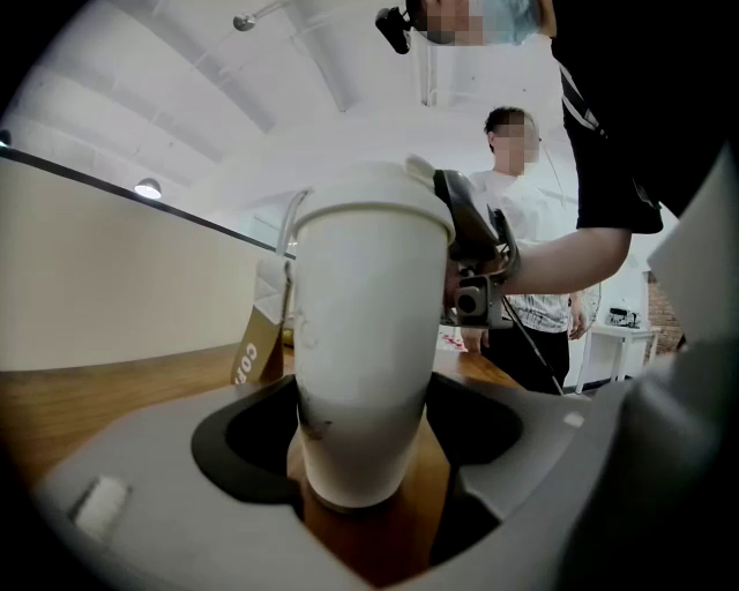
Prompt: Please report the distance between the lens and the white bottle at (368, 348). [m]
Response: 0.06 m

Prompt: camera to the spot at pixel (437, 141) distance pls
[m]
Response: 1.53 m

Prompt: Is the spot at pixel (462, 293) less than 0.1 m from the camera? Answer yes or no.
Response: no

